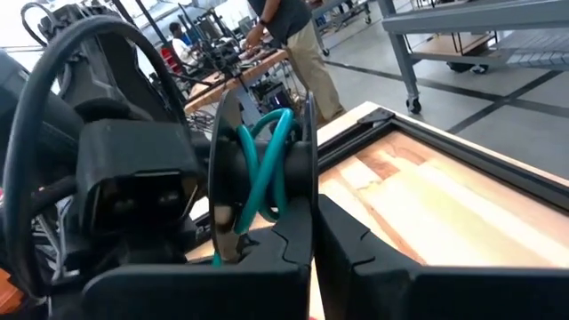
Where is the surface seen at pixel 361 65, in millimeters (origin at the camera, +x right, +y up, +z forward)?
(979, 1159, 3608)

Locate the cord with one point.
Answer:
(267, 168)

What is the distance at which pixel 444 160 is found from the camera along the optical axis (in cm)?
44.8

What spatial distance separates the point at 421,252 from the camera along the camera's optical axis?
0.342 m

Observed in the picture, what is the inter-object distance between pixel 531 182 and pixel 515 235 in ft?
0.235

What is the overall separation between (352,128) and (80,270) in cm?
56.0

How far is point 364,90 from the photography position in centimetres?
292.0

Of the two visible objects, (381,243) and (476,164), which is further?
(476,164)

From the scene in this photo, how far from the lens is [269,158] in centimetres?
10.6

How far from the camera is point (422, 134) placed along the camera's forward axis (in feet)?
1.672

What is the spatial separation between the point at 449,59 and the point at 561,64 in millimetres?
595

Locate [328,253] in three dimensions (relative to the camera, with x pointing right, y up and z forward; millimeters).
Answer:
(12, -26, 78)

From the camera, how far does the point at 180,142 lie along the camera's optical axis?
141 millimetres

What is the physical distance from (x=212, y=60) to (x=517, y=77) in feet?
6.830

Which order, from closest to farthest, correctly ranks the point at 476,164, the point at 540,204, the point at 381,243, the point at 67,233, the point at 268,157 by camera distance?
the point at 381,243
the point at 268,157
the point at 67,233
the point at 540,204
the point at 476,164

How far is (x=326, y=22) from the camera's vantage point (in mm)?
5594

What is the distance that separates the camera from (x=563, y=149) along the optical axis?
1.288m

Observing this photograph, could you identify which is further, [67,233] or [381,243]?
[67,233]
